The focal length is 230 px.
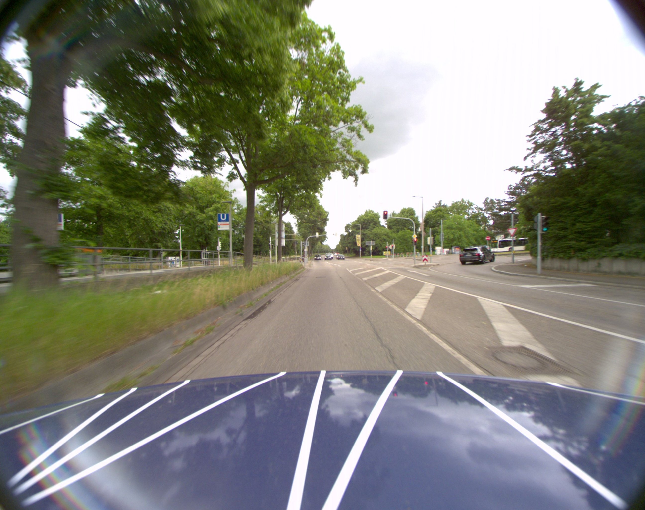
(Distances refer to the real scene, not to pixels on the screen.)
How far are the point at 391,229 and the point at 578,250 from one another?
6305cm

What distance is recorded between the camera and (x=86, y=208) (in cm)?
423

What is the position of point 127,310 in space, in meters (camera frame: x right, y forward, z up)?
(-3.00, 3.45, -0.81)

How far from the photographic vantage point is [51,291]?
12.8 ft

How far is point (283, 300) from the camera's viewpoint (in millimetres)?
8585

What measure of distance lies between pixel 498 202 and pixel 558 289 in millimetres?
73673

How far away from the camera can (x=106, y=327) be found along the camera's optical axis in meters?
2.87

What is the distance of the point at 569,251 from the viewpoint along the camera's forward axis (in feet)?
41.4

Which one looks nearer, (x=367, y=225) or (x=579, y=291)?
(x=579, y=291)

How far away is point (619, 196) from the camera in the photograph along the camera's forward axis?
9.81m

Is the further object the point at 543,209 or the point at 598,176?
the point at 543,209

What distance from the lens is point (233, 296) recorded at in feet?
21.3

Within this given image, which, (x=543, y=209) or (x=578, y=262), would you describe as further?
(x=543, y=209)

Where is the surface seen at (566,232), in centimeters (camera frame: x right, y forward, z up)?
(1366, 1273, 140)

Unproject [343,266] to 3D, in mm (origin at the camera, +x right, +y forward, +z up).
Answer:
(2407, 27635, -1075)

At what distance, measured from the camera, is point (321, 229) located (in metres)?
55.0

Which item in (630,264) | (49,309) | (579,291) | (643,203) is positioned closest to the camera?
(49,309)

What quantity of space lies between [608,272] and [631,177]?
4486 millimetres

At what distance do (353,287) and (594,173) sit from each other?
46.0 ft

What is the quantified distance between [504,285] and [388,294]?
598cm

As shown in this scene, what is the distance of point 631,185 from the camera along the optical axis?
9.49 meters

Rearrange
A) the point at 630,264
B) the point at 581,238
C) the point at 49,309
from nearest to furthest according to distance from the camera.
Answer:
the point at 49,309 < the point at 630,264 < the point at 581,238

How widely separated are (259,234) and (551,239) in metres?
48.6
